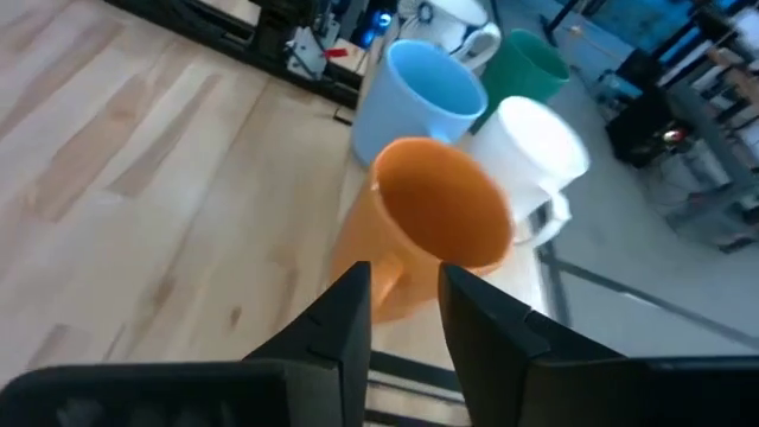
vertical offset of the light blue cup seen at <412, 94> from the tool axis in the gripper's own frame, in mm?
up: 38 mm
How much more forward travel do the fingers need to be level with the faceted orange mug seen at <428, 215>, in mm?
141 mm
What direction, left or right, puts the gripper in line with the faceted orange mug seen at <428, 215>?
right
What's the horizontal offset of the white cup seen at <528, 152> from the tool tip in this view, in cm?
right: 10.1 cm
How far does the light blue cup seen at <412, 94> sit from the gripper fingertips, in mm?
182 mm
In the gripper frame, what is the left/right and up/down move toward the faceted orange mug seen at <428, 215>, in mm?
right: 23 mm, down: 36 mm
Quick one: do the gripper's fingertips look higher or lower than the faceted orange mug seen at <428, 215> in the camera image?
lower
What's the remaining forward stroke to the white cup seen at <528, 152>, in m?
0.186 m
